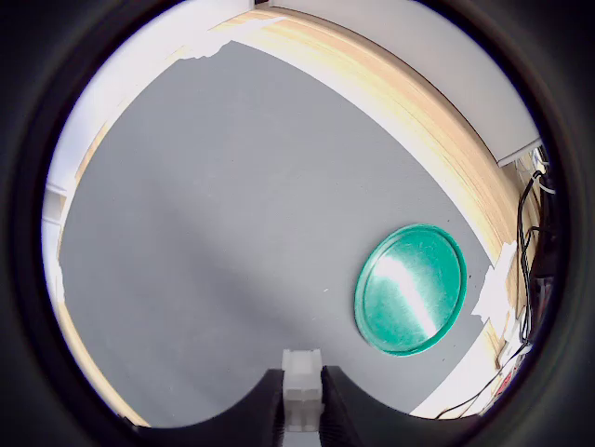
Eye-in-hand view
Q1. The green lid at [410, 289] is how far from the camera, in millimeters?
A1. 148

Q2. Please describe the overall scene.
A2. A wide-angle, circular view shows a mostly bare grey surface with light wooden edging and pieces of white tape around it. A round, shiny green object rests on the surface, and part of the gripper extends in from the bottom. Dark cables hang along the right side.

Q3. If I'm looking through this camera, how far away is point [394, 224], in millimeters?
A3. 154

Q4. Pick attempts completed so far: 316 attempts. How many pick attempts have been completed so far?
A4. A total of 316 pick attempts have been completed so far.

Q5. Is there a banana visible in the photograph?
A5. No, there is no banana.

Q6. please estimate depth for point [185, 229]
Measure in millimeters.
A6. 151

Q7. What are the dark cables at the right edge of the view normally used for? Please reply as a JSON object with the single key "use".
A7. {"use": "carrying electrical power or signals between devices"}

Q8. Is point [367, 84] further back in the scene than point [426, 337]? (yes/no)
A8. yes

